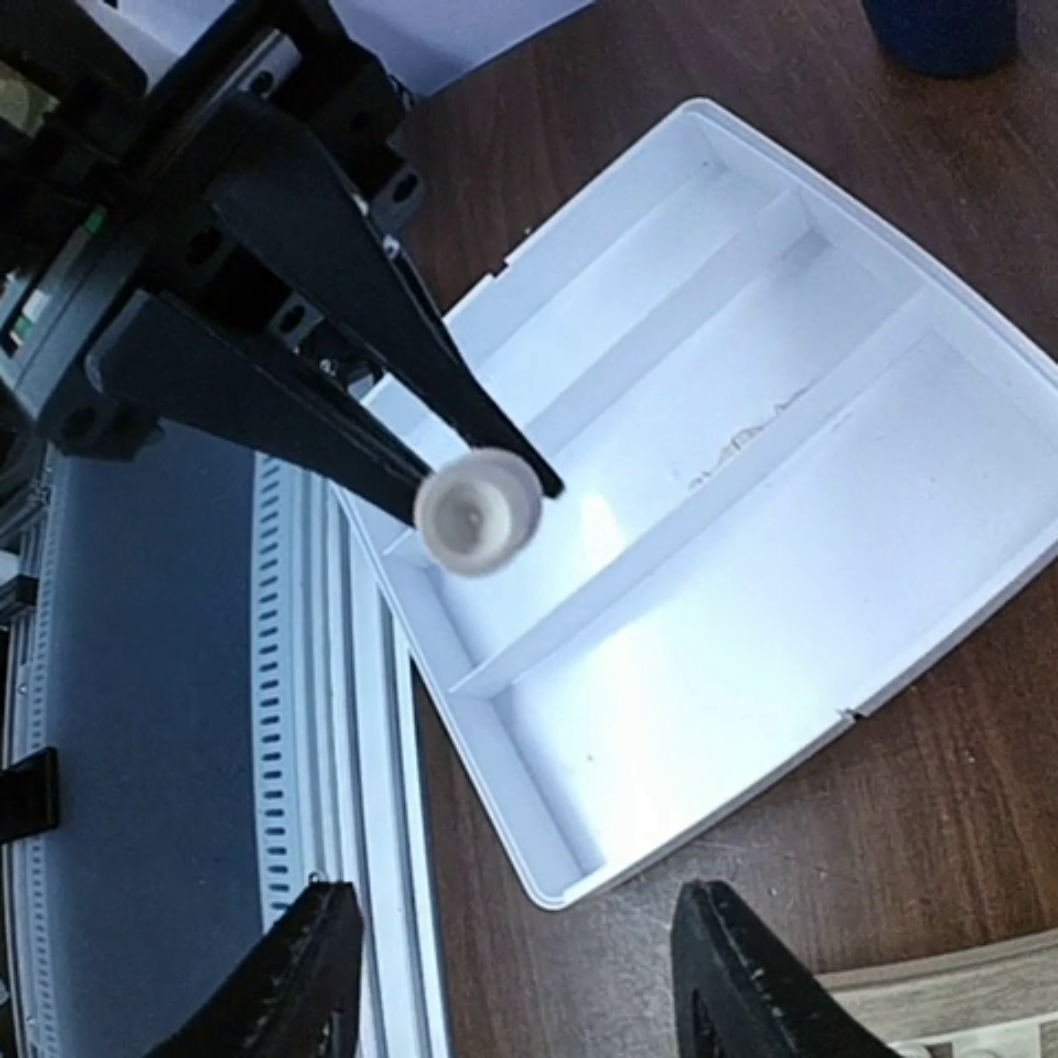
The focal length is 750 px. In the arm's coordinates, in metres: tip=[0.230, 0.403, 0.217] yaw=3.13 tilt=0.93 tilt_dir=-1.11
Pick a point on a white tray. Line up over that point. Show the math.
White tray: at (818, 457)
Where the gripper would land: (798, 835)
Offset right in the picture ≈ 0.027 m
Offset up in the picture ≈ 0.147 m
Picture right, in the arm's axes = (cos(yaw), sin(yaw)) = (cos(3.13), sin(3.13)) = (-1.000, 0.012)
Picture up, in the arm's axes = (-sin(yaw), cos(yaw)) = (-0.012, -1.000)
Move = offset right · picture right + offset up · picture up = 0.027 · (-1.000, 0.012) + 0.147 · (-0.012, -1.000) = (-0.029, -0.147) m
Goal = tip + move = (0.230, 0.403) + (-0.029, -0.147) = (0.201, 0.256) m
Length of the move = √((-0.029)² + (-0.147)²) = 0.150 m
Lined up to begin with (within 0.02 m)? 0.150 ≥ 0.02, so no
